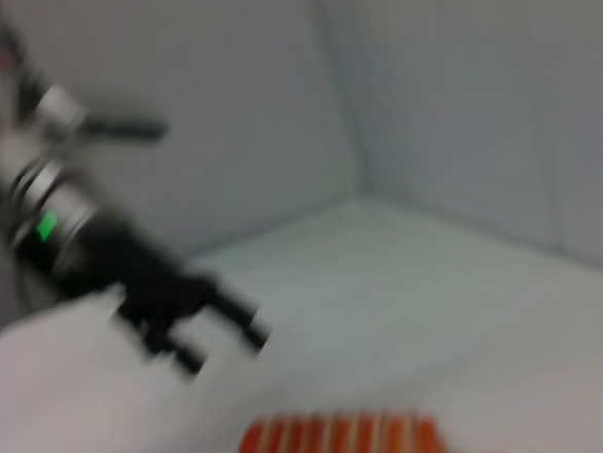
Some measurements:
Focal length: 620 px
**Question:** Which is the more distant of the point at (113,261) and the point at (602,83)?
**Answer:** The point at (602,83).

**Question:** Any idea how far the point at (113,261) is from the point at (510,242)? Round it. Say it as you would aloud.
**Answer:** Forty-seven centimetres.

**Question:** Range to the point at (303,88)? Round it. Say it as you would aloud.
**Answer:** Ninety-nine centimetres.

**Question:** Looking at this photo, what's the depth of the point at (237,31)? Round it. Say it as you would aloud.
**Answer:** Ninety-four centimetres.

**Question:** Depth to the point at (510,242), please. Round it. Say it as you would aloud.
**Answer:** Seventy-two centimetres.

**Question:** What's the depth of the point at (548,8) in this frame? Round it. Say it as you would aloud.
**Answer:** Fifty-four centimetres.

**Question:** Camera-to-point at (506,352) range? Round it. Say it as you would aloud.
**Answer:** Fifty-three centimetres.

